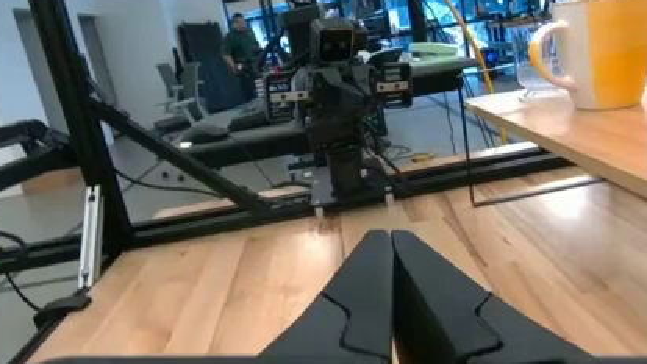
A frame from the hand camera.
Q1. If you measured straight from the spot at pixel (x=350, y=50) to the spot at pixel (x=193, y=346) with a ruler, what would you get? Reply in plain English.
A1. Straight-line distance, the spot at pixel (x=350, y=50) to the spot at pixel (x=193, y=346): 37.1 centimeters.

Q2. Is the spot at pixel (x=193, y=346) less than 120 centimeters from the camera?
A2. Yes.

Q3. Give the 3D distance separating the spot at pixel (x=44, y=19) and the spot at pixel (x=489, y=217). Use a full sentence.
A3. From the spot at pixel (x=44, y=19) to the spot at pixel (x=489, y=217) it is 64.5 centimeters.

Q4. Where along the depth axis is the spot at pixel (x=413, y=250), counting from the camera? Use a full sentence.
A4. As far as I can tell, the spot at pixel (x=413, y=250) is 9.4 centimeters from the camera.

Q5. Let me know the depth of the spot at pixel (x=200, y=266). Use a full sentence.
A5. The image puts the spot at pixel (x=200, y=266) at a depth of 67.2 centimeters.

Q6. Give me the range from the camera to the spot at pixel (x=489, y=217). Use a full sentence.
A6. The camera sees the spot at pixel (x=489, y=217) at a depth of 64.1 centimeters.

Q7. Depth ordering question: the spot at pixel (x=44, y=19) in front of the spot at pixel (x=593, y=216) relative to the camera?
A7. No.

